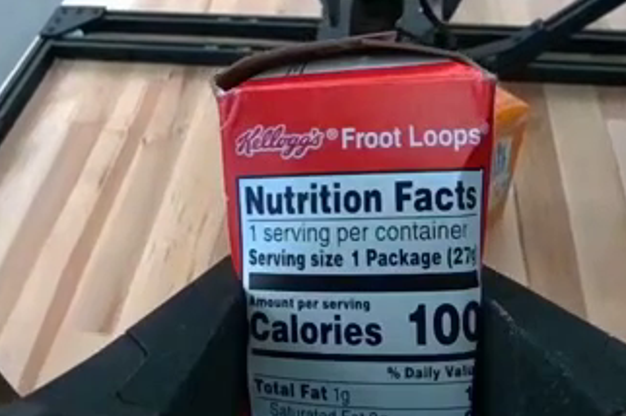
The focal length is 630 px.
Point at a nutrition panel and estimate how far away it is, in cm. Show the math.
Location: (362, 346)
Edges: (252, 348), (473, 344)
Apparent size = √((473 − 252)² + (348 − 344)²) = 221 px
Physical size ≈ 3.2 cm
Depth = focal length × physical size ÷ apparent size = 630 × 3.2 ÷ 221 = 9.1 cm
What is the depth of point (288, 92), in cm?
8.8
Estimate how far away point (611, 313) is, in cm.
47.4
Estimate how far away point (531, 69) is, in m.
0.657
